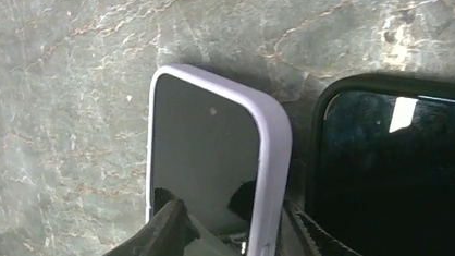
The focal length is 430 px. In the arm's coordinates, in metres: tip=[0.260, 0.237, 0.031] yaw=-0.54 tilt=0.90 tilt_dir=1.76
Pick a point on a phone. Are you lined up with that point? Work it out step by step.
Phone: pixel (220, 134)
Spot straight below the gripper: (233, 210)
Offset right in the picture ≈ -0.005 m
Offset up in the picture ≈ 0.026 m
Picture right, in the arm's axes = (cos(yaw), sin(yaw)) = (cos(-0.54), sin(-0.54)) = (0.858, -0.514)
Picture up, in the arm's axes = (-sin(yaw), cos(yaw)) = (0.514, 0.858)
Move = offset right × picture right + offset up × picture up = -0.005 × (0.858, -0.514) + 0.026 × (0.514, 0.858) = (0.009, 0.025) m
New position = tip + move = (0.260, 0.237) + (0.009, 0.025) = (0.269, 0.262) m
Distance to move = √(0.009² + 0.025²) = 0.027 m
Lined up (within 0.02 m)? 0.027 ≥ 0.02, so no
